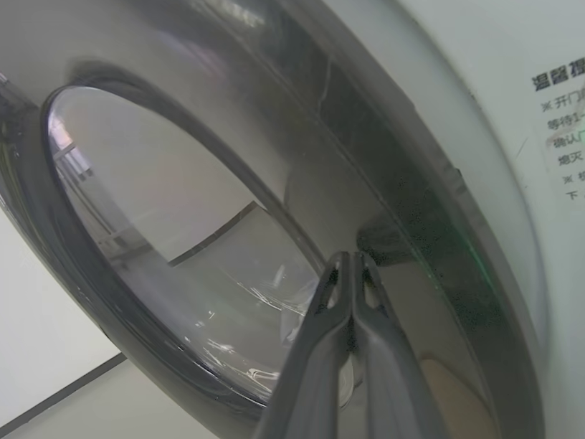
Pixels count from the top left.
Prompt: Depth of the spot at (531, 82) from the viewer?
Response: 0.081 m.

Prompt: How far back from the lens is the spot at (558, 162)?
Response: 0.086 m.

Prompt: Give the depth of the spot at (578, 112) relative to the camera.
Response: 0.079 m.

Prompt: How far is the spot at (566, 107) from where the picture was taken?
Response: 0.080 m.

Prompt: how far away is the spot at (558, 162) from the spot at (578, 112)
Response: 0.014 m.

